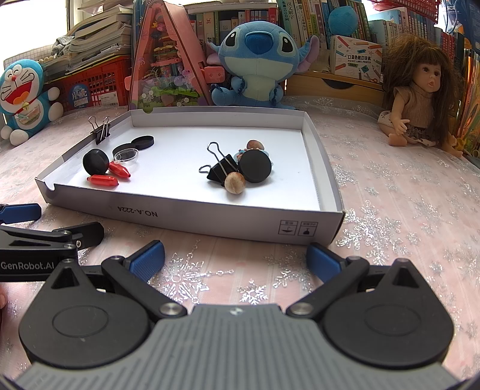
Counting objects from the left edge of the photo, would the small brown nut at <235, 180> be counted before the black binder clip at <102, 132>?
no
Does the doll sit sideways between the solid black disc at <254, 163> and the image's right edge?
yes
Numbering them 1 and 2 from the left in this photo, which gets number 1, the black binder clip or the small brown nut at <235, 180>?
the black binder clip
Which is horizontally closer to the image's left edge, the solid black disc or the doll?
the solid black disc
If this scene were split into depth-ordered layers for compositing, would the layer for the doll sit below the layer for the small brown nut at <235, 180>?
yes
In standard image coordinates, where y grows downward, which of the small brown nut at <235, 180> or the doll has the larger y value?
the small brown nut
